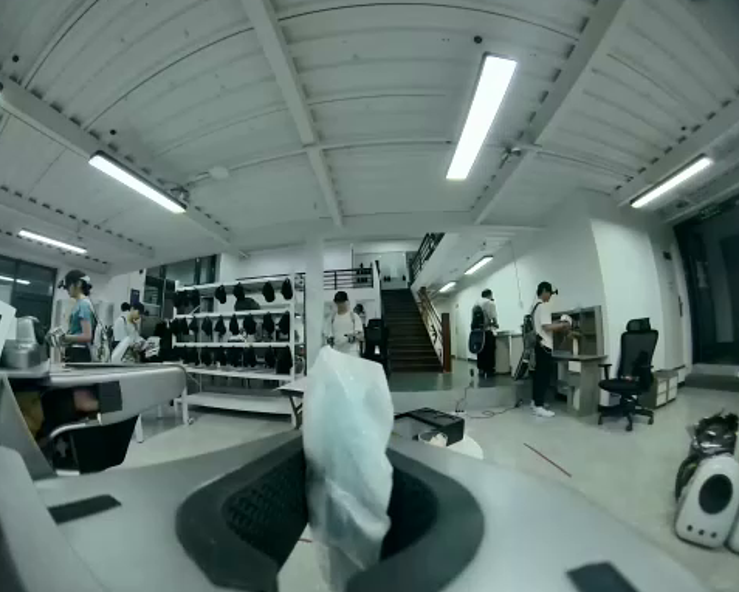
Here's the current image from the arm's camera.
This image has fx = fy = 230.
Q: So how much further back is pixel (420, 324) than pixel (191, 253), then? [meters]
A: Pixel (420, 324) is 2.0 m farther back.
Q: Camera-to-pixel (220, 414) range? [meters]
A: The camera is 2.5 m from pixel (220, 414).
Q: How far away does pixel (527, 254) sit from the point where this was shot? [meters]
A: Its depth is about 3.7 m.
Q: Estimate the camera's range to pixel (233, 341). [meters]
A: I'd say 2.6 m.
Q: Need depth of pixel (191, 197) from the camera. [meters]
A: The camera is 2.3 m from pixel (191, 197).
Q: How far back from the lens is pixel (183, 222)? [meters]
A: Roughly 2.8 m.
